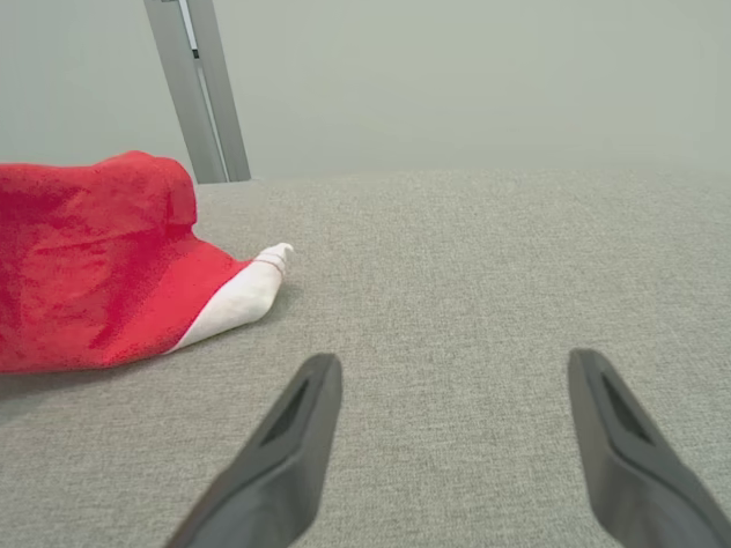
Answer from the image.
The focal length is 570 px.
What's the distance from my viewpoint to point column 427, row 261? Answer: roughly 0.331 m
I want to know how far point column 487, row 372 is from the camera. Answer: roughly 0.249 m
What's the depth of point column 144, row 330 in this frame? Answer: roughly 0.271 m
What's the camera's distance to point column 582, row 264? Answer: roughly 0.321 m
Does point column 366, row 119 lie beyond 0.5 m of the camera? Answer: yes
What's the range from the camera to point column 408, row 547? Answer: roughly 0.185 m
